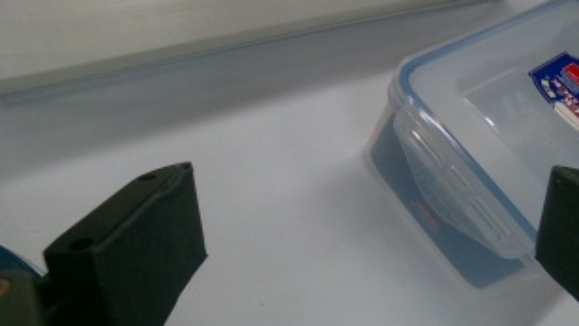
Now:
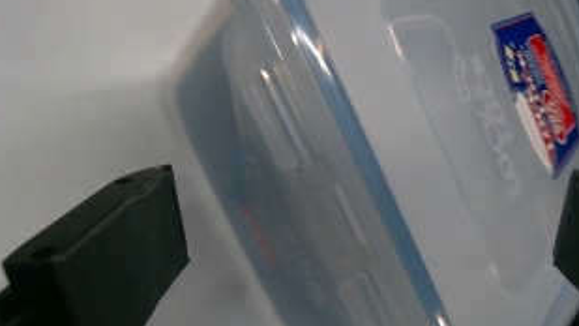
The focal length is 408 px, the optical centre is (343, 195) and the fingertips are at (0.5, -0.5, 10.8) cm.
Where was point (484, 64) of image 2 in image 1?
[525, 95]
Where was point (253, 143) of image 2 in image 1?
[415, 163]
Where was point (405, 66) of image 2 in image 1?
[475, 110]
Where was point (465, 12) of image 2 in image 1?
[507, 73]
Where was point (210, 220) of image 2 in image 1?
[399, 216]
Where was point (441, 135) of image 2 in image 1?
[502, 136]
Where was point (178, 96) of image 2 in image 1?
[373, 157]
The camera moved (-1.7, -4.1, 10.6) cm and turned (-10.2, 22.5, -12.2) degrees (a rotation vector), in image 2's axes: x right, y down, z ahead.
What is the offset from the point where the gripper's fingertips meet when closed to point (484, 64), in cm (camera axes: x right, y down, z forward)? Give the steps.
Same point in image 1: (525, 95)
Lens distortion: small
With the camera's turn undone = (525, 95) rotated by (10.2, -22.5, 12.2) degrees = (382, 51)
Parallax in x = 382 - 484 = -102 px
Pixels from centre = 382 - 343 = 39 px
Depth = (focal length * move right - pixels from centre * move ahead) / parallax = (408 * (-1.7) - 39 * 10.6) / (-102) = (-693.6 - 413.4) / (-102) = -1107 / (-102) = 10.9 cm
Right of the camera = (x - centre x) * depth / focal length = (484 - 343) * 10.9 / 408 = 3.8 cm
Down from the camera = (y - centre y) * depth / focal length = (64 - 195) * 10.9 / 408 = -3.5 cm
From the fingertips = (right, down, depth) - fingertips = (3.8, -3.5, 10.9) - (0.5, -0.5, 10.8) = (3.3, -3.0, 0.1) cm
Between the fingers? no
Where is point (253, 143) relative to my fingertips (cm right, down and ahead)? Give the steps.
Same point in image 1: (415, 163)
Lens distortion: small
With the camera's turn undone = (415, 163) rotated by (10.2, -22.5, 12.2) degrees = (267, 86)
Parallax in y = 86 - 143 = -57 px
Pixels from centre = 86 - 195 = -109 px
Depth = (focal length * move down - pixels from centre * move ahead) / parallax = (408 * (-4.1) - (-109) * 10.6) / (-57) = (-1672.8 - (-1155.4)) / (-57) = -517.4 / (-57) = 9.1 cm
Right of the camera = (x - centre x) * depth / focal length = (253 - 343) * 9.1 / 408 = -2.0 cm
Down from the camera = (y - centre y) * depth / focal length = (143 - 195) * 9.1 / 408 = -1.2 cm
From the fingertips = (right, down, depth) - fingertips = (-2.0, -1.2, 9.1) - (0.5, -0.5, 10.8) = (-2.5, -0.7, -1.7) cm
Between the fingers? maybe
